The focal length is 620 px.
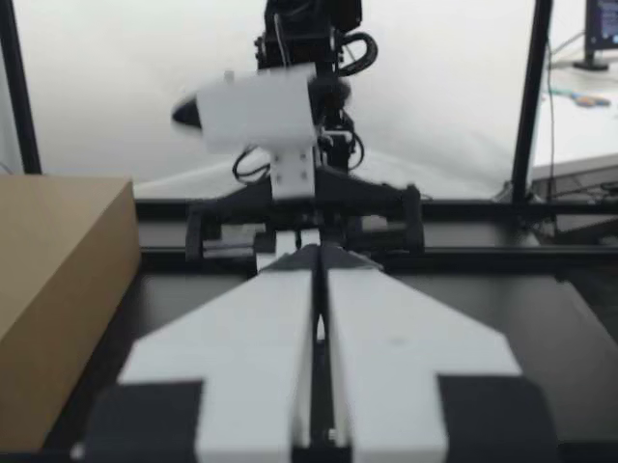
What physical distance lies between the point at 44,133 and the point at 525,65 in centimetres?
70.8

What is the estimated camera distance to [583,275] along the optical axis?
76.4 centimetres

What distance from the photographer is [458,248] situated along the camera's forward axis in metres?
0.798

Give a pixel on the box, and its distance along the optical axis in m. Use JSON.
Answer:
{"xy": [47, 289], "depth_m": 0.505}

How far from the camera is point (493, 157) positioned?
0.972 m

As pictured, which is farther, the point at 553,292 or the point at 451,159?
the point at 451,159

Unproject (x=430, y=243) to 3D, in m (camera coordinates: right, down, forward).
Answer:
(0.139, 0.021, 0.841)

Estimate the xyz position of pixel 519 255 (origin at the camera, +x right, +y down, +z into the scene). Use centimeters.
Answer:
(24.4, 3.5, 78.9)

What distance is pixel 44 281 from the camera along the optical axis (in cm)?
50.5

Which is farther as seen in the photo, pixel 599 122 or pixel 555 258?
pixel 599 122

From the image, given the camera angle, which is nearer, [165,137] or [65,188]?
[65,188]

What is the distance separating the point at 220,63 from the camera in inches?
36.51

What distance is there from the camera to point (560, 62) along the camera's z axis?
75.40 inches

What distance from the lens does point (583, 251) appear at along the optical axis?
0.787 meters

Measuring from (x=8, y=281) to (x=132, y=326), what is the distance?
0.573 ft

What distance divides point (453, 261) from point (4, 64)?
64.7 centimetres

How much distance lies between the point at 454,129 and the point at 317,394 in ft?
1.817

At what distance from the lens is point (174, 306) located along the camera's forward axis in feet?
2.285
